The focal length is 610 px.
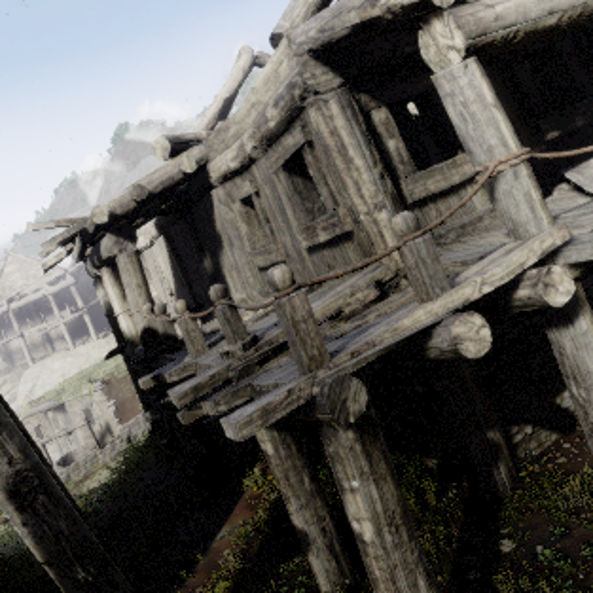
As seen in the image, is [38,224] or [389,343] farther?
[38,224]

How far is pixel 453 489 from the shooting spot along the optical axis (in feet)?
25.2

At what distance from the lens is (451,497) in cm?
754

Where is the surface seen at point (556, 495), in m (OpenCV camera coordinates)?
(2.76, 2.11, 6.49)

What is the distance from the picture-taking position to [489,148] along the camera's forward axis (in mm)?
5242

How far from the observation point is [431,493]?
749 centimetres

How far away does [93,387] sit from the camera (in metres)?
26.8

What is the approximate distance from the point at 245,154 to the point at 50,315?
142 feet

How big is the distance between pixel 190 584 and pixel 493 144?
21.3ft

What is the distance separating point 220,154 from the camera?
10683mm

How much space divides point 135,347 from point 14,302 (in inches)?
1505

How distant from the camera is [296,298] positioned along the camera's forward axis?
14.2 ft

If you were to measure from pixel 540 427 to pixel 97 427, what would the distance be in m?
23.6

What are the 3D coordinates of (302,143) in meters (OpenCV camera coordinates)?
(0.07, -1.95, 7.66)

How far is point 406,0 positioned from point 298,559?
6.34 m

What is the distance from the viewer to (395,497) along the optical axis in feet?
14.3

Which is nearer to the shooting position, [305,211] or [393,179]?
[393,179]

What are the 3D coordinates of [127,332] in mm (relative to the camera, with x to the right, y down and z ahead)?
(-3578, 749, 12844)

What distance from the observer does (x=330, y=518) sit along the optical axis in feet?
21.5

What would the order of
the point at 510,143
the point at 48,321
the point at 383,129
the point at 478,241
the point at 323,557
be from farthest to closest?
1. the point at 48,321
2. the point at 383,129
3. the point at 478,241
4. the point at 323,557
5. the point at 510,143

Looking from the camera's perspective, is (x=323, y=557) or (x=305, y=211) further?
(x=305, y=211)

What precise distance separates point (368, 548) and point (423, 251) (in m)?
2.22

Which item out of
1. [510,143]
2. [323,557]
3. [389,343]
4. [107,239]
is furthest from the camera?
[107,239]
